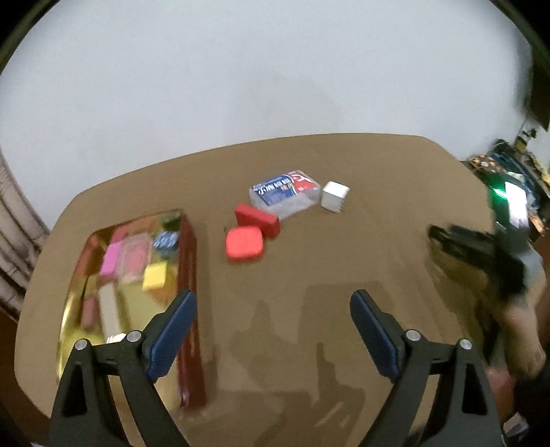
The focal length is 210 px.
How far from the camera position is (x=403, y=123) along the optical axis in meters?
0.474

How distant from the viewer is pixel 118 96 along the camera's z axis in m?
0.305

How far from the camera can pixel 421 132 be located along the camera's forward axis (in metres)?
0.496

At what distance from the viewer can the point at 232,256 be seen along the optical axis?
248 millimetres

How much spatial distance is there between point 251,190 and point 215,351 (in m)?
0.212

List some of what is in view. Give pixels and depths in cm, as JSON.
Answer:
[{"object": "gold-lined box", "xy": [187, 275], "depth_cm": 22.6}]

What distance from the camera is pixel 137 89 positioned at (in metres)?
0.312

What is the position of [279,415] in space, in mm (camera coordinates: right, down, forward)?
(6, 163, 139)

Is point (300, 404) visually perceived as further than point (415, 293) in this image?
No

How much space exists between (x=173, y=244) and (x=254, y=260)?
0.346 feet

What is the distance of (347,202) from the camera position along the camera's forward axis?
1.042ft

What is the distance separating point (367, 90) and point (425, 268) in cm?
43.2

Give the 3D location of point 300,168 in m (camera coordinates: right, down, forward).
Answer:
(0.053, -0.124, 0.389)

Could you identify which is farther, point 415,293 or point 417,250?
point 417,250

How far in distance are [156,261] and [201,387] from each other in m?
0.157

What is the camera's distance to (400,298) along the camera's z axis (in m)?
0.205

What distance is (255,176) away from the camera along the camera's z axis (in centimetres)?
38.0

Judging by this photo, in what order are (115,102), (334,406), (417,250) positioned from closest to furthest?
(334,406) → (417,250) → (115,102)
